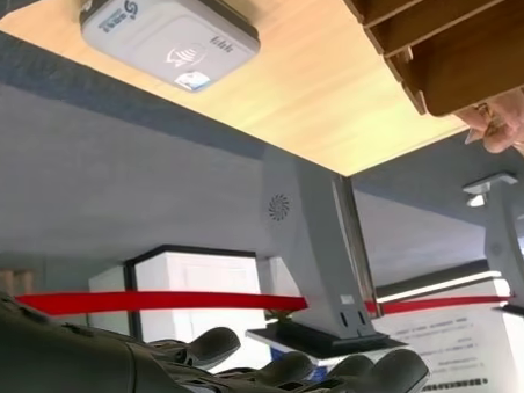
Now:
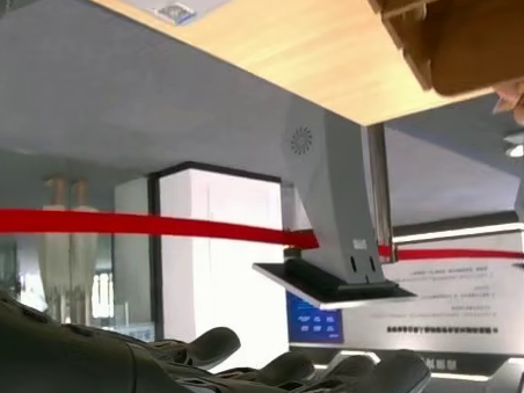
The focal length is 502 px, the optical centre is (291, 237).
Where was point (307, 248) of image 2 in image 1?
[296, 310]
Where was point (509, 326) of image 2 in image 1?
[498, 374]
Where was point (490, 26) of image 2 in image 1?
[467, 58]
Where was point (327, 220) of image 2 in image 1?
[313, 280]
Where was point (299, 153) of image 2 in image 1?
[278, 219]
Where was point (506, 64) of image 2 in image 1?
[485, 84]
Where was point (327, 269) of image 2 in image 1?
[318, 327]
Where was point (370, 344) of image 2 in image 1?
out of view
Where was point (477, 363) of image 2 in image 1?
out of view
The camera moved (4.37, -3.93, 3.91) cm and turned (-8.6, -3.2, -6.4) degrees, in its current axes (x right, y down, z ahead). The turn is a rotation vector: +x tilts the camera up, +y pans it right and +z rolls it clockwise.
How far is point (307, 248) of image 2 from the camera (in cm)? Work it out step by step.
Match in image 1: (296, 310)
Lens distortion: small
Corrected for the turn = (296, 310) rotated by (8.6, 3.2, 6.4) degrees = (320, 236)
Parallax in x = 320 − 307 = 13 px
Pixels from centre = 320 − 291 = 29 px
Depth = (focal length × move right − pixels from centre × move ahead) ÷ parallax = (502 × 4.37 − 29 × 3.91) ÷ 13 = (2193.74 − 113.39) ÷ 13 = 2080.35 ÷ 13 = 160.0 cm
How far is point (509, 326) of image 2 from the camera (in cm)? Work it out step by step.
Match in image 1: (498, 374)
Lens distortion: small
Corrected for the turn = (498, 374) rotated by (8.6, 3.2, 6.4) degrees = (512, 321)
Parallax in y = 321 − 326 = -5 px, too small to triangulate
Depth by eye ≈ 754.2 cm
